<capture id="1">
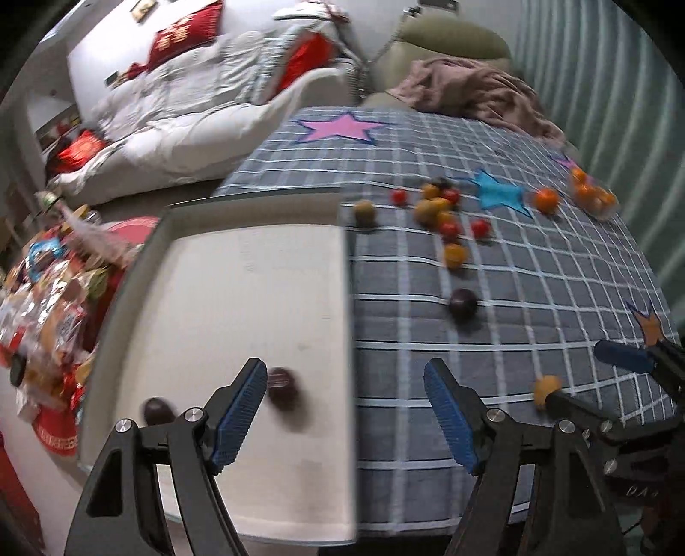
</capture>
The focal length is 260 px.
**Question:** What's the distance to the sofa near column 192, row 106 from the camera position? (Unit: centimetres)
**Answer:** 119.6

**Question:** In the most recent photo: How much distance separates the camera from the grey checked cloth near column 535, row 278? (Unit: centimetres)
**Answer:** 22.3

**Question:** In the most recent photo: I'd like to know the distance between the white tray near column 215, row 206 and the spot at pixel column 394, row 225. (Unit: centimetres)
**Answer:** 20.1

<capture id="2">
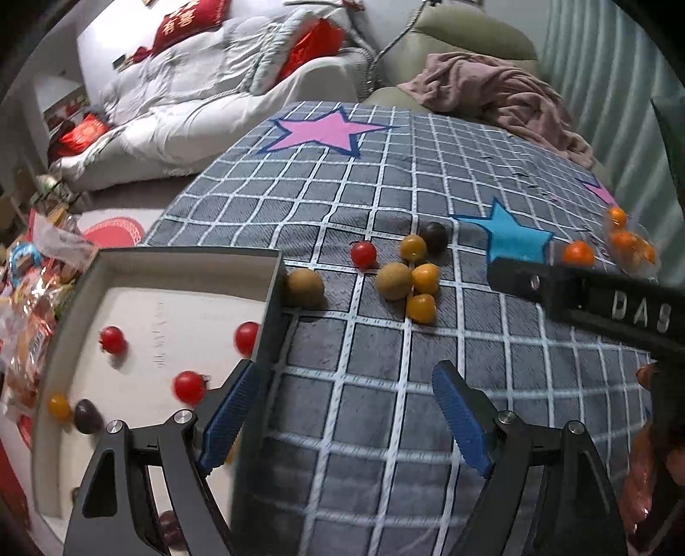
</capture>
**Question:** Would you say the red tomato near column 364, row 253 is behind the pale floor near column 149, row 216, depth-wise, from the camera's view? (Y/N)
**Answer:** N.

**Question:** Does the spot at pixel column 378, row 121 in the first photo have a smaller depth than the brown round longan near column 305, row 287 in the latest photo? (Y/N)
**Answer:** N.

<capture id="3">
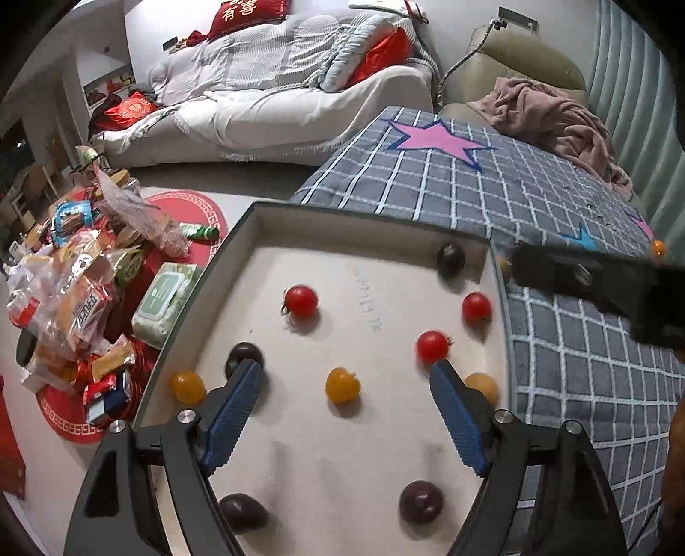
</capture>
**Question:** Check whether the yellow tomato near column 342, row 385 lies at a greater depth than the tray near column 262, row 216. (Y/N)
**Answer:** N.

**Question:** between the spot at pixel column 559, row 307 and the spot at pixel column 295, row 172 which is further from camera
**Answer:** spot at pixel column 295, row 172

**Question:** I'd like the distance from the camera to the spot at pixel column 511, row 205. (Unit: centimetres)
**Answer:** 28.3

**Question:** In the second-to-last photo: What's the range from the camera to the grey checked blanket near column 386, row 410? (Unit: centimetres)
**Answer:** 14.4

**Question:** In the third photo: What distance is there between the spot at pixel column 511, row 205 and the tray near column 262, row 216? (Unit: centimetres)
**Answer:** 30.0

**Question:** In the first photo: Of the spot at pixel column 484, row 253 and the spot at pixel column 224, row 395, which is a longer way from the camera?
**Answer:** spot at pixel column 484, row 253

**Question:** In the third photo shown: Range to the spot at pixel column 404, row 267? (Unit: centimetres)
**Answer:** 21.2

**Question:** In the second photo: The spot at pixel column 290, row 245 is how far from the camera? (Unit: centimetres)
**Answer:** 21.7

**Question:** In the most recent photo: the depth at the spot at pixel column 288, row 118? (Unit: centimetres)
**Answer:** 89.9

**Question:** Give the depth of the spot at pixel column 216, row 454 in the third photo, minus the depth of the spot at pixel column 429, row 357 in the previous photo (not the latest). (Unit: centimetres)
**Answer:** -10.1

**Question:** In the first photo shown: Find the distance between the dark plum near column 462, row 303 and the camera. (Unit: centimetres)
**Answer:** 18.7

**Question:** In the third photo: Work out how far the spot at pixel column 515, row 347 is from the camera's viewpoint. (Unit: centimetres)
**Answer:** 17.2

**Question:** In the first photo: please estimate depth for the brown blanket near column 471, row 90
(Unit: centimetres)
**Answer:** 70.1

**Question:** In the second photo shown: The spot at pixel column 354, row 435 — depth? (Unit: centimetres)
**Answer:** 13.6

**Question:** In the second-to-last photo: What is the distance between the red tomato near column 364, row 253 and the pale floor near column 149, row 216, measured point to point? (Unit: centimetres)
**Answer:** 153.9

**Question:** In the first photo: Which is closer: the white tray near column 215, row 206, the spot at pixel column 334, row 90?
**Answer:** white tray near column 215, row 206

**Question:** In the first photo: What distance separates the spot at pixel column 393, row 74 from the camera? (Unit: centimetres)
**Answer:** 98.6

